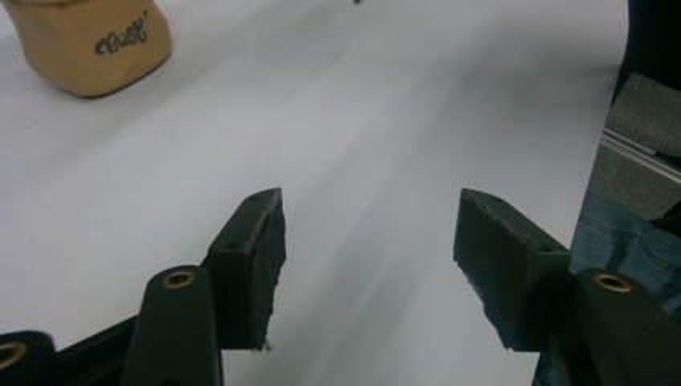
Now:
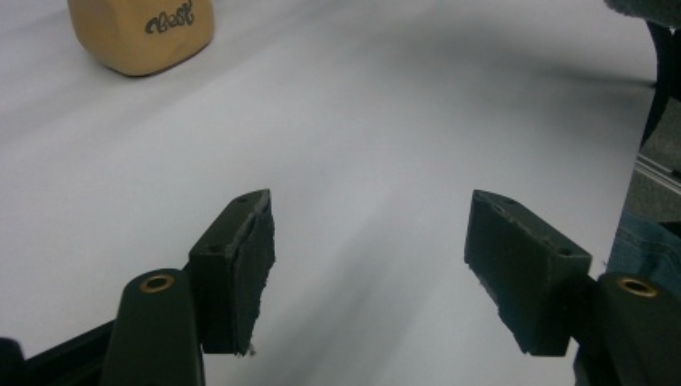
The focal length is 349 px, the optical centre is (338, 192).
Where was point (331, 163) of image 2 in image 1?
[291, 173]
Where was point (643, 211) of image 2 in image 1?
[629, 193]
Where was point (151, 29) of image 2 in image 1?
[101, 50]
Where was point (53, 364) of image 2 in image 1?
on the gripper
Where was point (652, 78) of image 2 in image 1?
[615, 66]
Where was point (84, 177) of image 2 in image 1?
[39, 204]
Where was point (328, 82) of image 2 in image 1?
[289, 91]
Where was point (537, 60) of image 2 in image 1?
[501, 55]
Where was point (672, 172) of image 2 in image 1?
[655, 153]
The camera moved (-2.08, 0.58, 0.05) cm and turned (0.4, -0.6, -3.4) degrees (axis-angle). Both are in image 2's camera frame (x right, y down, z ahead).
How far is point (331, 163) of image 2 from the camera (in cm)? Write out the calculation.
In image 1: (291, 173)
Lens distortion: small
Without the rotation = (291, 173) rotated by (-0.4, 0.6, 3.4) degrees = (296, 173)
Disparity in x = 296 - 331 = -35 px
Pixels from centre = 296 - 338 = -42 px
Depth = (focal length * move right - pixels from centre * move ahead) / disparity = (349 * (-2.08) - (-42) * 0.05) / (-35) = (-725.92 - (-2.1)) / (-35) = -723.82 / (-35) = 20.7 cm
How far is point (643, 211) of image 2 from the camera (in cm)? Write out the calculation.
In image 1: (629, 193)
Lens distortion: small
Without the rotation = (629, 193) rotated by (-0.4, 0.6, 3.4) degrees = (635, 213)
Disparity in x = 635 - 643 = -8 px, too small to triangulate
Estimated depth: about 87.2 cm
